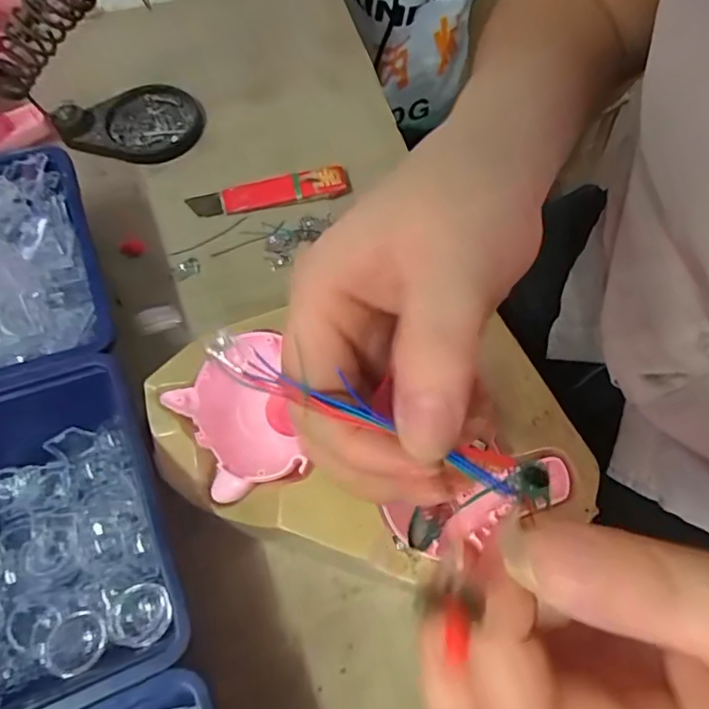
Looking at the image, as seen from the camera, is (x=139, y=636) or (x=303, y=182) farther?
(x=303, y=182)

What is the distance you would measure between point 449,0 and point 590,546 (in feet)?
2.805

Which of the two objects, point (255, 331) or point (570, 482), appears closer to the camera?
point (570, 482)

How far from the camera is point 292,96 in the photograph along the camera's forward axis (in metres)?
0.404

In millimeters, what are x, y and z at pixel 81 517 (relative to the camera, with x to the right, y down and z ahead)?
(-130, 79, 270)

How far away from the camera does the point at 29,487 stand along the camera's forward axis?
29.1 cm

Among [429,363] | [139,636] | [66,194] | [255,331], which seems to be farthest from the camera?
[66,194]

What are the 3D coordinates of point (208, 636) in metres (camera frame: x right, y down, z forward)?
(-0.068, 0.136, 0.263)

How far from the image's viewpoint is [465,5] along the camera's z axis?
2.554ft

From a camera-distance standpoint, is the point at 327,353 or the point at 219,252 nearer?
the point at 327,353

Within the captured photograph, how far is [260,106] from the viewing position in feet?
1.334

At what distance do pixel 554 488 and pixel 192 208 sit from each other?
0.288 metres

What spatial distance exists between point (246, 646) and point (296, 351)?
187mm

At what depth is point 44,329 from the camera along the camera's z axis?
0.961 ft

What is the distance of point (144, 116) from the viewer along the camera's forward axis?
16.24 inches

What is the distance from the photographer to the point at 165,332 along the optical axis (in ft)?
1.153

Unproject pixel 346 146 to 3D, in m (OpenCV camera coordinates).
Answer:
(-0.004, -0.153, 0.401)

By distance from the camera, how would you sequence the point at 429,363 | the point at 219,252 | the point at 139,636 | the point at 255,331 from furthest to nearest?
the point at 219,252, the point at 255,331, the point at 139,636, the point at 429,363

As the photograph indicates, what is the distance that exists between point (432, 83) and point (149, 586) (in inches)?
32.24

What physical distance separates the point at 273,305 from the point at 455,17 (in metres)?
0.665

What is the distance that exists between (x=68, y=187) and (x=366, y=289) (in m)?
0.250

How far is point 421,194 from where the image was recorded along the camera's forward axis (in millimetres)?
148

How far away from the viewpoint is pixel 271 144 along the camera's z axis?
40.6 centimetres
